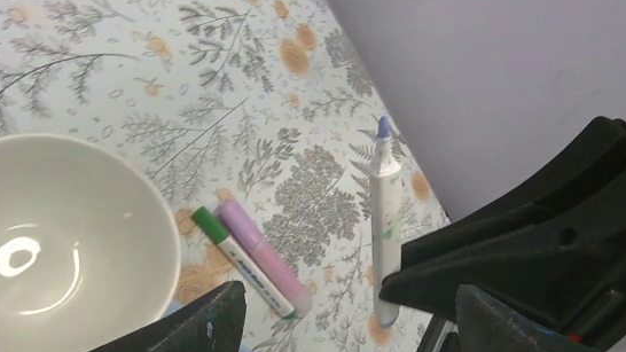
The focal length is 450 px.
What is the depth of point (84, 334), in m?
0.23
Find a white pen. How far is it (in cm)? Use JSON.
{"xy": [386, 184], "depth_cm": 16.4}
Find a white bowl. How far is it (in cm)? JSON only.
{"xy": [88, 257], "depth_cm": 27.1}
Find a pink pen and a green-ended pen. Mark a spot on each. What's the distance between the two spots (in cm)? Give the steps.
Pink pen: pixel (231, 212), depth ≈ 35.4 cm
Green-ended pen: pixel (203, 217), depth ≈ 34.8 cm
Gap in the image plane ≈ 2.0 cm
Depth gap = 35.4 - 34.8 = 0.6 cm
Total distance = √(gap in the image plane² + depth gap²) = √(2.0² + 0.6²) = 2.1 cm
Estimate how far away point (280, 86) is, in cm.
45.3
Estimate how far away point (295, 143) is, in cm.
45.1
